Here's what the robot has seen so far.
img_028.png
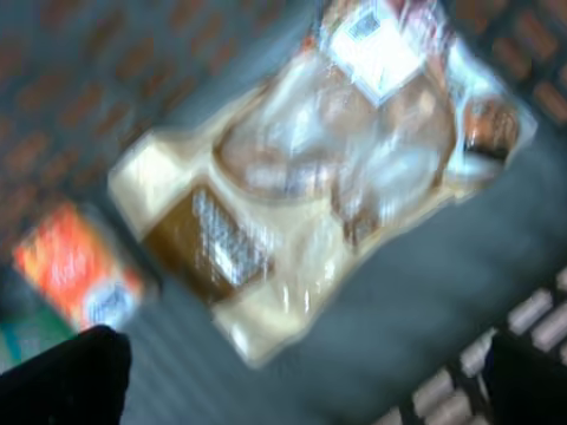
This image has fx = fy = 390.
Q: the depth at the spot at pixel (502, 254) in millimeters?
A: 229 millimetres.
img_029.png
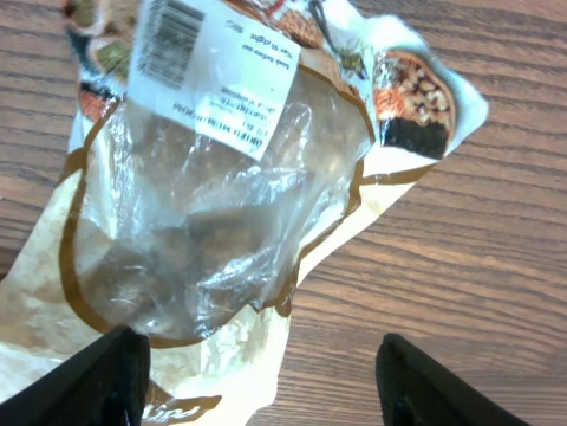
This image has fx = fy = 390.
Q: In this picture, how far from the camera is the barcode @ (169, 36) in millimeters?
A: 113 millimetres.
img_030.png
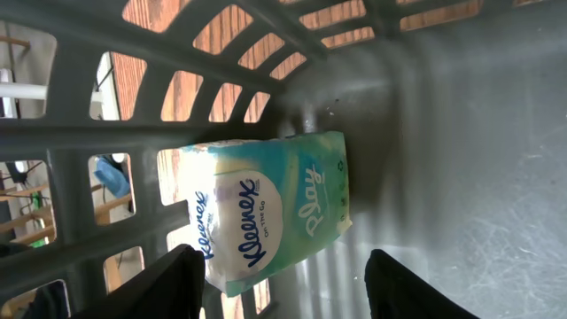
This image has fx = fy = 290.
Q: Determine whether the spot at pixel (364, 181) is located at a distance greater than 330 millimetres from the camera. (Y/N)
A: N.
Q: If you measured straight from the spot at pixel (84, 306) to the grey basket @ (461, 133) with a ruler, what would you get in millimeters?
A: 152 millimetres.
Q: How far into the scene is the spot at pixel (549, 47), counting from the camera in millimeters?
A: 110 millimetres.
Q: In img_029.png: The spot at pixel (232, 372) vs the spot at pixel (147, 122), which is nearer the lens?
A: The spot at pixel (147, 122).
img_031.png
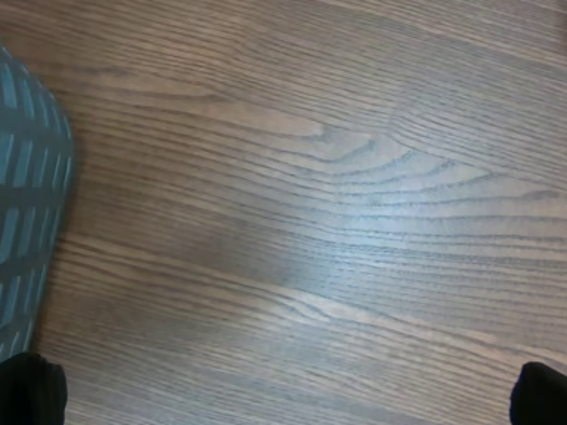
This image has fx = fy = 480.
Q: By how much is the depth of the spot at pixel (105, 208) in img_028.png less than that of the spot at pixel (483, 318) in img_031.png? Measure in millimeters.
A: 96 millimetres.
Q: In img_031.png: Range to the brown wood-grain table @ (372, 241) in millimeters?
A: 355 millimetres.
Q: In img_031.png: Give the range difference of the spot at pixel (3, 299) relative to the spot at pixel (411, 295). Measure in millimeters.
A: -119 millimetres.
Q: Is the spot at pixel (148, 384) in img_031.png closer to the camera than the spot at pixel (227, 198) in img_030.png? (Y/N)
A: N.
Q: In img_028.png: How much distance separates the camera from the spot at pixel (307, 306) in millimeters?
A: 237 millimetres.
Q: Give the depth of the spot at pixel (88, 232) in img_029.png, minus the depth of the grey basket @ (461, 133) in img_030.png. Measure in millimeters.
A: 24 millimetres.
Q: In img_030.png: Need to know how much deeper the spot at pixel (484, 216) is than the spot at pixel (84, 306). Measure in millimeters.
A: 47 millimetres.
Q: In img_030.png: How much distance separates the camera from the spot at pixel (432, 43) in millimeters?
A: 121 millimetres.
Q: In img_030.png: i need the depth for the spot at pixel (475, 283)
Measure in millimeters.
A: 132 millimetres.
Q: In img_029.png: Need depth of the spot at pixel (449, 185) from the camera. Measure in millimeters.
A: 191 millimetres.
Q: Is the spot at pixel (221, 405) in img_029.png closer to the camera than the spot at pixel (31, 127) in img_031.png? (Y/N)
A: Y.
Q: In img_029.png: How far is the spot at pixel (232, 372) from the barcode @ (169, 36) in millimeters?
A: 128 millimetres.
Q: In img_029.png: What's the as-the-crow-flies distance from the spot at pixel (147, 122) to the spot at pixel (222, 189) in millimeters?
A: 32 millimetres.
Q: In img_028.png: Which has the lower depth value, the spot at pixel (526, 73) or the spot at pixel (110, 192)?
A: The spot at pixel (526, 73).
